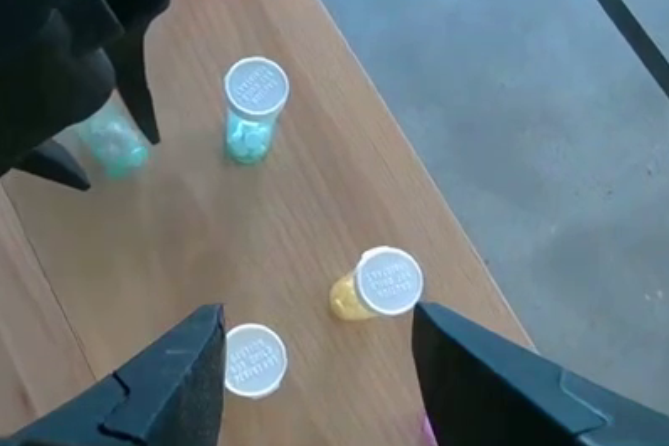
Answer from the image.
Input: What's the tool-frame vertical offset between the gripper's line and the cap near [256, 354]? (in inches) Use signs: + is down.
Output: +2.2
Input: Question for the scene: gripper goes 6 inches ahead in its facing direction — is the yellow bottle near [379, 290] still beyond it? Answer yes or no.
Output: No
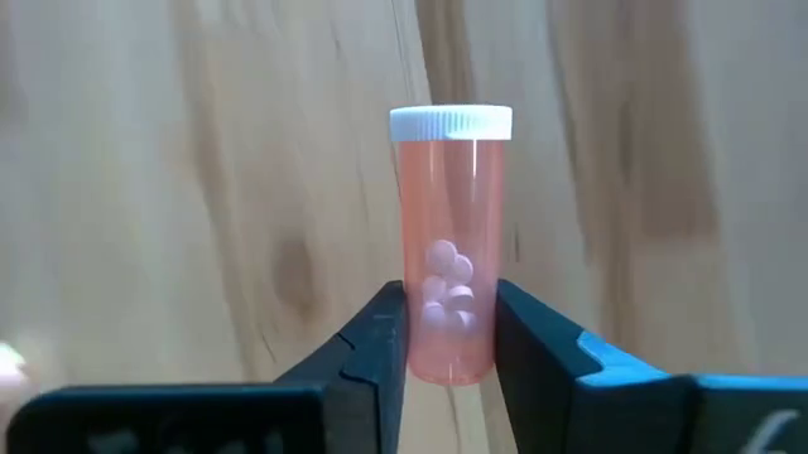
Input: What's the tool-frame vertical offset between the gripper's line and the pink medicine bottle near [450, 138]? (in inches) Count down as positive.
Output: -1.7
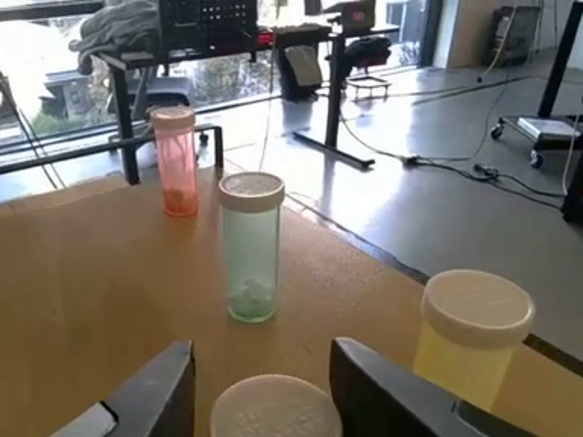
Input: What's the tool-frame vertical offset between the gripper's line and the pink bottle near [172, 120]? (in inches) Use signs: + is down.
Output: -1.5
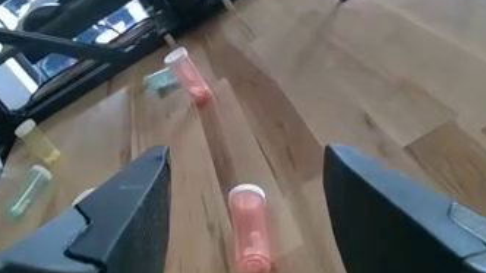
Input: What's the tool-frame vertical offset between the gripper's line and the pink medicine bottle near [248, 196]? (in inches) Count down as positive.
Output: +5.5
